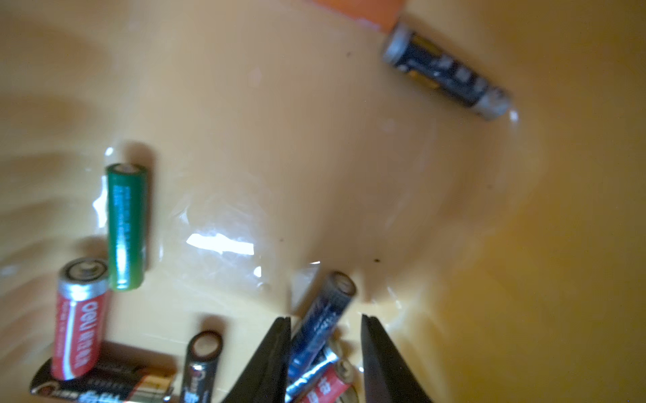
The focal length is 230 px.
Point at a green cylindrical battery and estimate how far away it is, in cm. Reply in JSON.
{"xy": [126, 175], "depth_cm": 6.7}
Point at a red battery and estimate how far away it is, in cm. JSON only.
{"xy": [81, 303], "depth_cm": 7.7}
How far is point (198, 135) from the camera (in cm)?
7.1
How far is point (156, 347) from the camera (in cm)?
10.1
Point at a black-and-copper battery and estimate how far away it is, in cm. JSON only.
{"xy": [416, 56], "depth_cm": 6.3}
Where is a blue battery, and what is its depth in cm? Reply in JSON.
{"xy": [333, 300], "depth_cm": 8.8}
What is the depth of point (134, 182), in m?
0.068
